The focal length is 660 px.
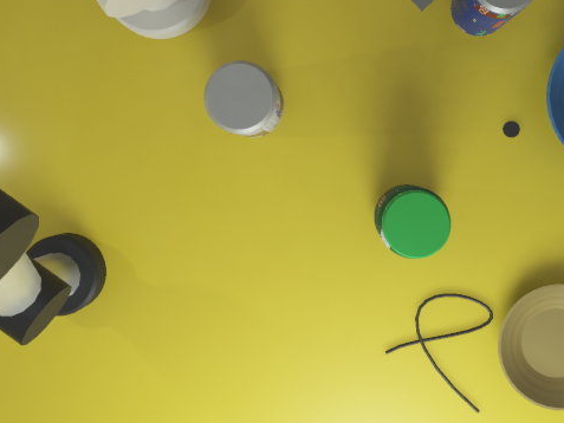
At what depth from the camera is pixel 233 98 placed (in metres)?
0.65

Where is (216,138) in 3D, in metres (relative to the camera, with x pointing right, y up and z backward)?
(-0.076, 0.086, -0.769)

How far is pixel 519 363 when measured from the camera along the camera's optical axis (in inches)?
29.64

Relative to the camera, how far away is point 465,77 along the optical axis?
74.2cm

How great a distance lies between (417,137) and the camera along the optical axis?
0.75 meters

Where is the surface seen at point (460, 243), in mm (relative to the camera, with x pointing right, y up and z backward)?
(206, -37, -757)

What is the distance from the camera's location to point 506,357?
0.74 meters

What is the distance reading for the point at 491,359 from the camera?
764mm

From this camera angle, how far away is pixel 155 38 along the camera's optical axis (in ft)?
2.49

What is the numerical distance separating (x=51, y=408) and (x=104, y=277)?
171 millimetres

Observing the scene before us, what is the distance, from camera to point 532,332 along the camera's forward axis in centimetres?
75.4
